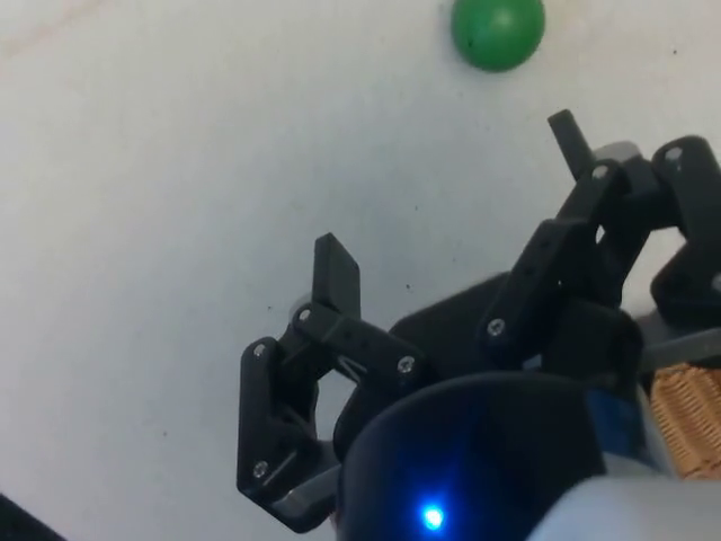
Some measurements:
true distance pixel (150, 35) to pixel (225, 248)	13.2 centimeters
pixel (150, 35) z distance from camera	35.6 centimeters
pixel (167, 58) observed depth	36.2 centimeters
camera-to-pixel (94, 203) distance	42.0 centimeters
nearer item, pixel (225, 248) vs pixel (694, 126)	Pixel (694, 126)
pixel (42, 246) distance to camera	44.2 centimeters
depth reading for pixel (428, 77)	35.7 centimeters
